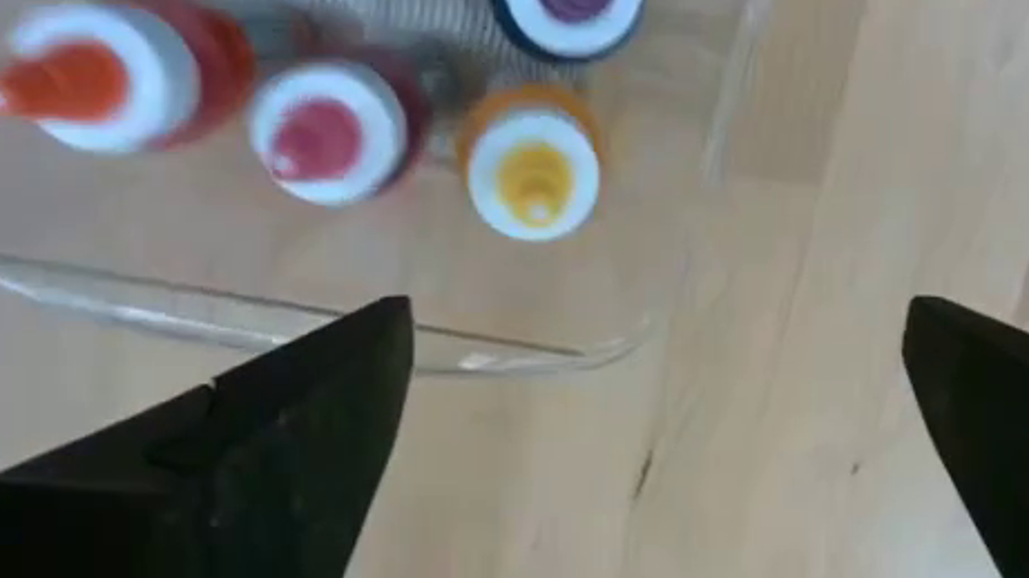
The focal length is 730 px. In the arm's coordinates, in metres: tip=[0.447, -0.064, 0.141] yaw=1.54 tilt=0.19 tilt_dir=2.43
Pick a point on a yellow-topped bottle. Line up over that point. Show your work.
Yellow-topped bottle: at (532, 175)
Spot straight below the gripper: (583, 178)
Offset right in the picture ≈ -0.018 m
Offset up in the picture ≈ 0.014 m
Picture right, in the arm's axes = (cos(yaw), sin(yaw)) = (cos(1.54), sin(1.54)) = (0.031, 1.000)
Picture up, in the arm's axes = (-sin(yaw), cos(yaw)) = (-1.000, 0.031)
Move = offset right × picture right + offset up × picture up = -0.018 × (0.031, 1.000) + 0.014 × (-1.000, 0.031) = (-0.015, -0.018) m
Target = tip + move = (0.447, -0.064) + (-0.015, -0.018) = (0.432, -0.082) m
Distance to move = √((-0.015)² + (-0.018)²) = 0.023 m
Lined up to begin with (within 0.02 m)? 0.023 ≥ 0.02, so no
